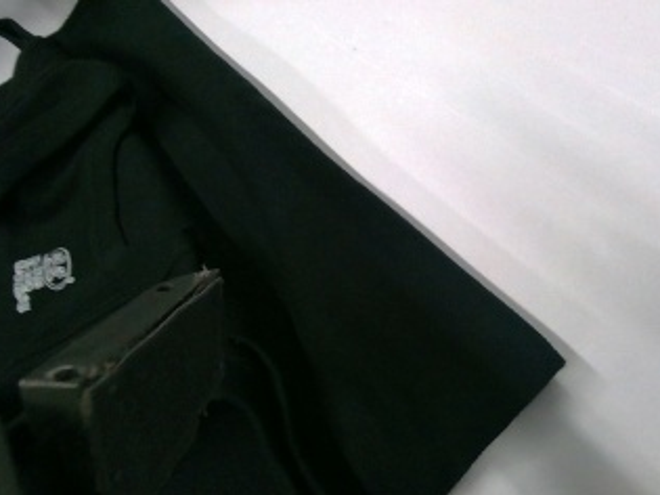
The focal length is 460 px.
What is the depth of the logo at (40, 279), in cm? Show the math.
True size ≈ 2.9 cm
Endpoints: (13, 289), (73, 269)
Apparent size = √((73 - 13)² + (289 - 269)²) = 63 px
Distance from the camera = focal length · true size / apparent size = 460 · 2.9 / 63 = 21.2 cm
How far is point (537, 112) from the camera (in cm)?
18.5
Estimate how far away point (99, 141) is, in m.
0.22
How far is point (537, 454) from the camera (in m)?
0.14
